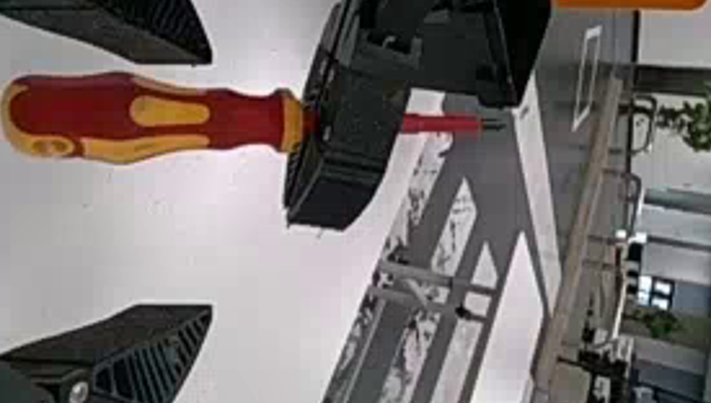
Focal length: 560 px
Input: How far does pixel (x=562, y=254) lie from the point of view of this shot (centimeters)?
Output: 672.5 centimeters
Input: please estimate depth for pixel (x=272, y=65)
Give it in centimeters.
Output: 47.9 centimeters
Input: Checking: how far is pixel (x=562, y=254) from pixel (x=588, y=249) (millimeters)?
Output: 671 millimeters
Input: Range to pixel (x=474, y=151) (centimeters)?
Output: 328.9 centimeters
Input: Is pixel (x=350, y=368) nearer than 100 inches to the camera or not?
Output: yes
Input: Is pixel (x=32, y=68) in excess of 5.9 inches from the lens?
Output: yes
